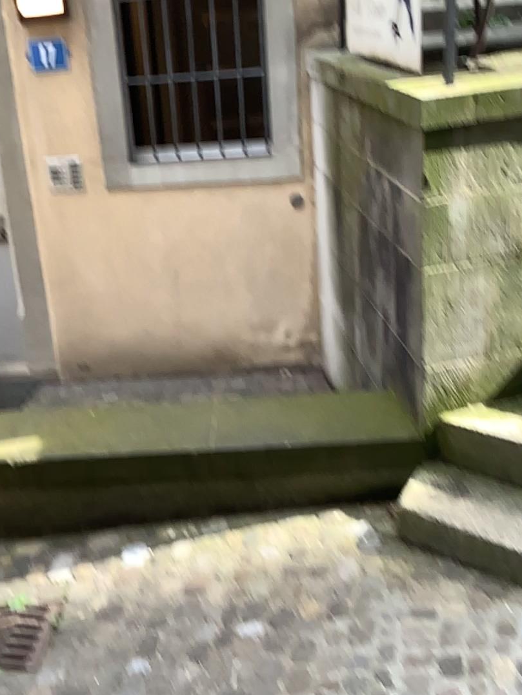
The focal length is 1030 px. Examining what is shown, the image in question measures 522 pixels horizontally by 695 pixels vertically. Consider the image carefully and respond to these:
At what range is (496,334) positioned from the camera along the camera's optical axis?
12.4ft

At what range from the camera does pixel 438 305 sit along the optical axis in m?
3.66

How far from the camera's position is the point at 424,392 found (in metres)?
3.81

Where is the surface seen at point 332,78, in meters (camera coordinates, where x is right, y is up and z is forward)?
(0.27, 1.02, 4.00)

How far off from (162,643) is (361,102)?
204 cm

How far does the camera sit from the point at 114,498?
3858 mm

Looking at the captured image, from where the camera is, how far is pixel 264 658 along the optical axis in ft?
9.95

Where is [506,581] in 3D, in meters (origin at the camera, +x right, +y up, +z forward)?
(0.77, -0.73, 3.25)

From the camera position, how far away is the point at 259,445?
3854 mm

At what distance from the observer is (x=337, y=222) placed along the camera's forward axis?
4.17 meters

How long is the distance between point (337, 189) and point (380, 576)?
158cm

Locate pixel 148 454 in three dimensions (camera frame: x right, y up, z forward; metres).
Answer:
(-0.42, -0.40, 3.85)

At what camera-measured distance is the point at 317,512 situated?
3.77 metres

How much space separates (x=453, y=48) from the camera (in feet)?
12.4
